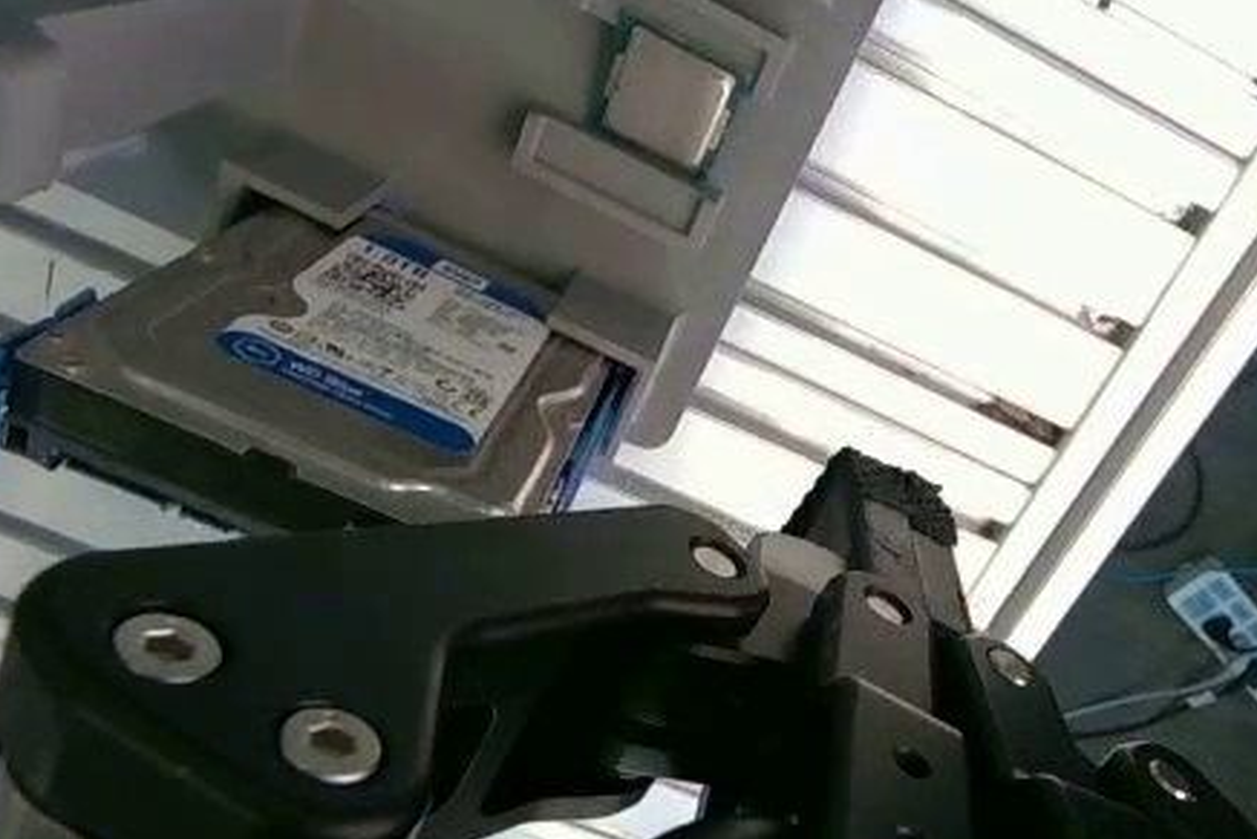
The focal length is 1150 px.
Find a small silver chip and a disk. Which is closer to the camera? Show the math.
Small silver chip: at (667, 96), depth: about 31.4 cm
Disk: at (358, 367), depth: about 26.4 cm
Compare the depths: 26.4 < 31.4
Closer to the camera: disk
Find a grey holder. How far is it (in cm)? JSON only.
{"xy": [456, 44], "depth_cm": 31.7}
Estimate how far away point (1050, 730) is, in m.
0.124
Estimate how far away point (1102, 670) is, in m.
1.454
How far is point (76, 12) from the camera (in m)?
0.219
